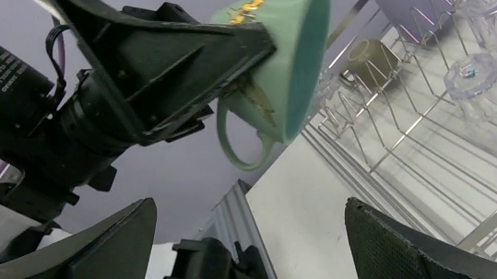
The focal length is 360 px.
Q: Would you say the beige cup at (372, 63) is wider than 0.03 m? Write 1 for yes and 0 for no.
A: 1
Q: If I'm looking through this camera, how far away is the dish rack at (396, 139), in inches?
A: Maybe 19.5 in.
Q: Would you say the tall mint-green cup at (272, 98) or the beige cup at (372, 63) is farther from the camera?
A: The beige cup is farther.
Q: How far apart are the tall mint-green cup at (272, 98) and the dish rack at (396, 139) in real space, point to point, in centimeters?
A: It's about 36.6 cm.
